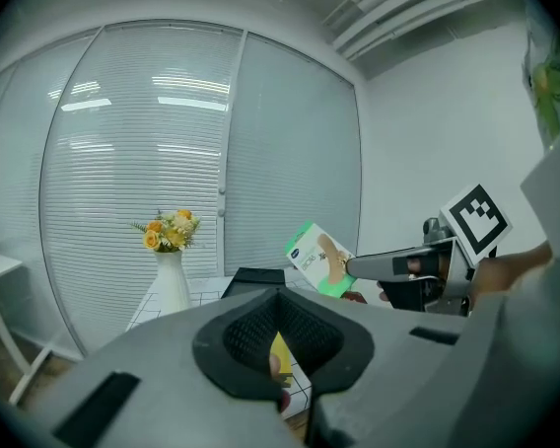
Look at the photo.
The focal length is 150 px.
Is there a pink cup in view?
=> no
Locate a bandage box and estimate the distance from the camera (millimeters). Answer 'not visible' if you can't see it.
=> [319, 258], 210 millimetres
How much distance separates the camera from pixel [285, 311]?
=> around 91 millimetres
